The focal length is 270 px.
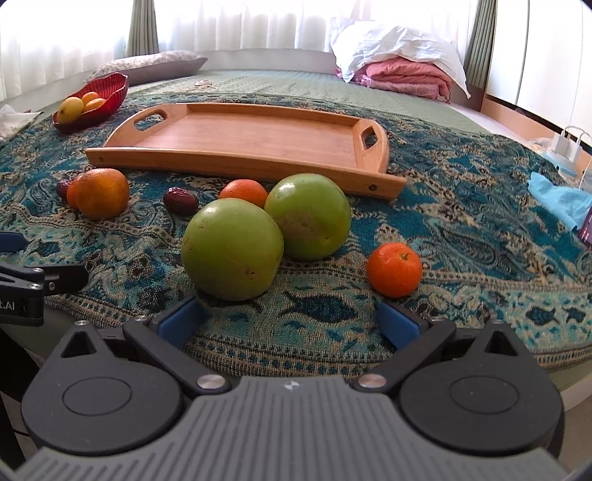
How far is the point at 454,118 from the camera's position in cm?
80.5

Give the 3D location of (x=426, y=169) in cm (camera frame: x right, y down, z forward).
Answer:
(18.4, -9.1, 34.1)

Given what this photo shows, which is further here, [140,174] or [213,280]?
[140,174]

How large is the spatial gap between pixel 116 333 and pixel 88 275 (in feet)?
0.353

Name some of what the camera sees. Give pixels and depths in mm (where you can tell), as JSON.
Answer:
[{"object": "light blue cloth", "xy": [559, 200]}, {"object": "empty wooden tray", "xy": [237, 159], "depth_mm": 255}, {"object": "small mandarin", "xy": [394, 265], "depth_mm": 154}, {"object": "red bowl", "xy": [107, 94]}, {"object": "white charger", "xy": [568, 148]}]

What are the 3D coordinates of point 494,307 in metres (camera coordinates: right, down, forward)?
(0.136, 0.049, 0.146)

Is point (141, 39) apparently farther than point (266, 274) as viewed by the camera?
Yes

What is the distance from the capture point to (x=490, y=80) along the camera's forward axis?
3.758ft

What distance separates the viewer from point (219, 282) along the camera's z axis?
134 mm

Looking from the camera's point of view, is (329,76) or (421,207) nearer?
(421,207)

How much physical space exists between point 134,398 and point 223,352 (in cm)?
8.2

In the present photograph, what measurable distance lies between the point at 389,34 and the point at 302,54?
0.585 metres

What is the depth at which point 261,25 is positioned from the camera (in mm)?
1345

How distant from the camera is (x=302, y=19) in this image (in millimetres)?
1298

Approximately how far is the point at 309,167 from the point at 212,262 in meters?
0.151

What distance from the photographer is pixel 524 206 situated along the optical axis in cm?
28.1

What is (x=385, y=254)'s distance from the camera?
6.32 inches

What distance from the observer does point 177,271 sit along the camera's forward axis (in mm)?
161
